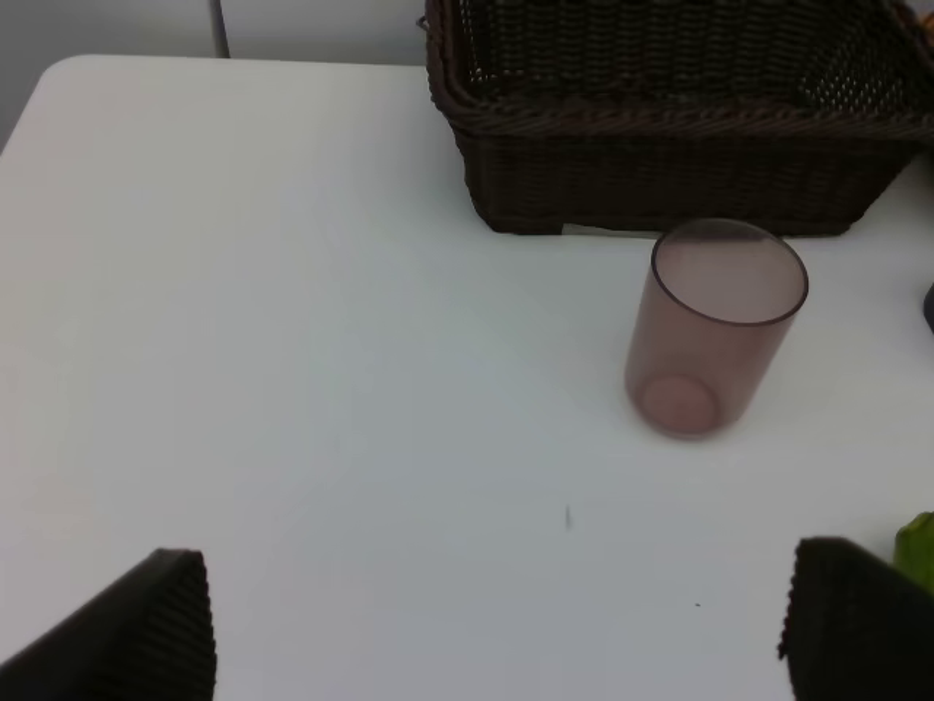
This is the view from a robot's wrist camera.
Which direction, right or left, in the camera's frame, would you tell someone to slide the gripper so it sits level with the mauve cup side to side?
1) left
2) right
2)
If we keep only the pixel columns to the right of the green fruit seen at (x=907, y=546)'s center, is the mauve cup's center kept?
1) no
2) yes
1)
Were the photo reflected across its vertical midline, where would the dark brown basket seen at (x=653, y=116) end up, right or left?
1) right
2) left
2)
